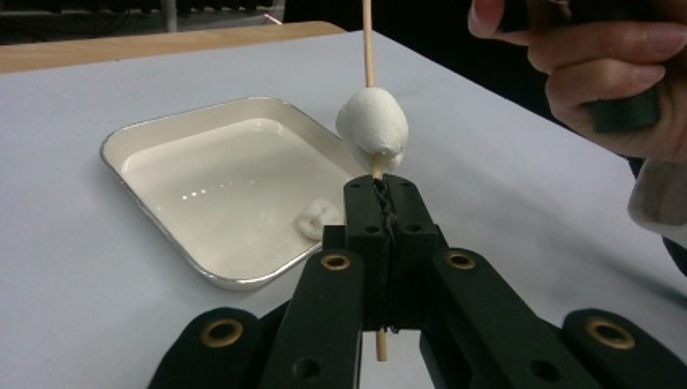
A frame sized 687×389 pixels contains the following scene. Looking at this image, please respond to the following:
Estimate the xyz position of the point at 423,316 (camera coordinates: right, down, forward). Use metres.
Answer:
(0.018, 0.028, 0.080)

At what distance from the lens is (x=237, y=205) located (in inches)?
8.98

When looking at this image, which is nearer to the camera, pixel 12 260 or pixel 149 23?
pixel 12 260

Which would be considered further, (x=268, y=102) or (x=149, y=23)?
(x=149, y=23)

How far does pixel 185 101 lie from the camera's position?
30.6 cm

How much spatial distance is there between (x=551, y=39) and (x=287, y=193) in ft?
0.574

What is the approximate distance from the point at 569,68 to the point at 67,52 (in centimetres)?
43.9

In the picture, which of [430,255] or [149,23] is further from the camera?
[149,23]

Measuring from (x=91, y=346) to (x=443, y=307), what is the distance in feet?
0.523

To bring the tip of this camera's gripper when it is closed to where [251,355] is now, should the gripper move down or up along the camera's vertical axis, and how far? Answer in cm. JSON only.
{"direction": "down", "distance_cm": 1.7}

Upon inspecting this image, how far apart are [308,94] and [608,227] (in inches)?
12.27

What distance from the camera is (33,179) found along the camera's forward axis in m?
0.207

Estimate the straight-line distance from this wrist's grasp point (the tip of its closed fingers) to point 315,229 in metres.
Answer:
0.115

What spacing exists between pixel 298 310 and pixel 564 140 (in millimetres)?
481

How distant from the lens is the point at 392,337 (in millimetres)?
188

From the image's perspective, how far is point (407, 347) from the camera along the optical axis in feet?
0.608

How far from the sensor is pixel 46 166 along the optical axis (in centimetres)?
21.7

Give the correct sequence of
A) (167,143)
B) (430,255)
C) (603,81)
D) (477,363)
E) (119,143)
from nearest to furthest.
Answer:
(477,363)
(430,255)
(603,81)
(119,143)
(167,143)

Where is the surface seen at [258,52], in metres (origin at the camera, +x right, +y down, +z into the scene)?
(-0.100, -0.168, 0.413)

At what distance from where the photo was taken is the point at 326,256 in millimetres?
75

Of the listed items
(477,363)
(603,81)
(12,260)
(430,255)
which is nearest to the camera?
(477,363)

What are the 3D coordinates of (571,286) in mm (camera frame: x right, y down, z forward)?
(162, 65, 249)

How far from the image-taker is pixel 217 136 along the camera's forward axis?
27.6 cm

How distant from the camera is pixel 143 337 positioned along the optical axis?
15.8 cm

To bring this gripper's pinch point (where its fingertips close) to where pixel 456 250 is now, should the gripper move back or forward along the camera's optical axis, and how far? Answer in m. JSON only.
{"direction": "back", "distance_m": 0.036}

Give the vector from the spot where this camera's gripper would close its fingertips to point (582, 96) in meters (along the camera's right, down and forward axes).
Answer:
(0.093, -0.050, 0.036)

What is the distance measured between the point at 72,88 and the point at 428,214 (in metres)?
0.322
